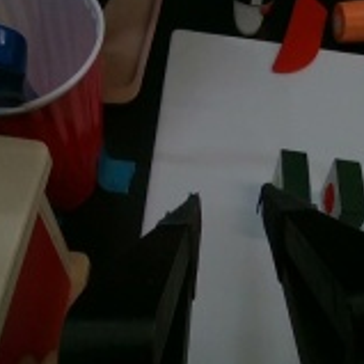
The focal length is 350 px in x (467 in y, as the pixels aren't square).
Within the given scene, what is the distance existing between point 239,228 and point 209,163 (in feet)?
0.167

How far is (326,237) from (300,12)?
0.344 m

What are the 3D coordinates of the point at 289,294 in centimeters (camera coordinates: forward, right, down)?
(11.6, 3.6, 2.8)

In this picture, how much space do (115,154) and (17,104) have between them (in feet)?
0.408

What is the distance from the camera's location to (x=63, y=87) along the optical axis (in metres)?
0.196

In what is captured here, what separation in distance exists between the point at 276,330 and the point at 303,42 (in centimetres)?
23.5

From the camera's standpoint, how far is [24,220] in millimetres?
164

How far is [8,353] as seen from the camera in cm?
17.0

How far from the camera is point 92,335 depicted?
7.4 cm

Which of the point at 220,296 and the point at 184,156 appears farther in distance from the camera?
the point at 184,156

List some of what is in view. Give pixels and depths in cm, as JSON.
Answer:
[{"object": "white board", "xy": [276, 106], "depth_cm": 32.6}, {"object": "red knife", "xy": [298, 14], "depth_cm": 38.2}, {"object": "red cup", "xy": [65, 138], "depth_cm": 22.2}]

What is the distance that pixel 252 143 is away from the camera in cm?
30.8

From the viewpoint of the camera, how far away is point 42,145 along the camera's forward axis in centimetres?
18.1

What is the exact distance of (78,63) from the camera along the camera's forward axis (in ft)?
0.873

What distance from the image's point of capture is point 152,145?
1.013 ft

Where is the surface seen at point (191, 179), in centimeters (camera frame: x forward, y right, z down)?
(29.3, 0.8, -0.2)

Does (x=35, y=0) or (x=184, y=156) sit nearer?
(x=35, y=0)

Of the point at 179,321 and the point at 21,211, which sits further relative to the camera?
the point at 21,211
